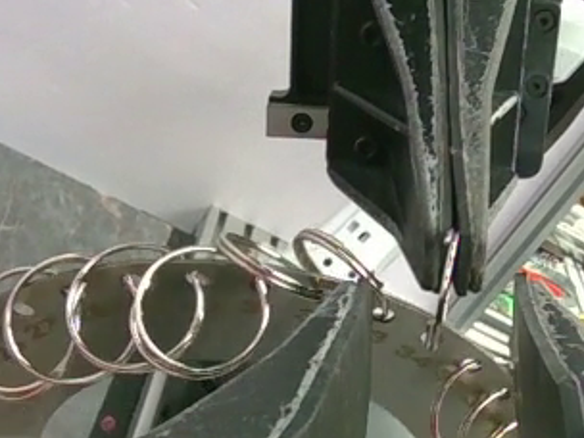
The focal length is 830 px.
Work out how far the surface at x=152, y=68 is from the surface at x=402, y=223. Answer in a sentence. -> The distance from the surface at x=152, y=68 to the surface at x=402, y=223 is 0.659 m.
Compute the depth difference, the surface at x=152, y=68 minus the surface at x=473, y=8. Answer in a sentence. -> The front-to-back separation from the surface at x=473, y=8 back to the surface at x=152, y=68 is 0.632 m.
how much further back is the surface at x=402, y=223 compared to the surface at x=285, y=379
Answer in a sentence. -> The surface at x=402, y=223 sits deeper in the scene than the surface at x=285, y=379, by 0.087 m.
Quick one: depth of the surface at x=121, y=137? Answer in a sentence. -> Measured from the camera, the surface at x=121, y=137 is 0.850 m away.
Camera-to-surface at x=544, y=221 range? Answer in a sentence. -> The camera's distance to the surface at x=544, y=221 comes out to 0.840 m.
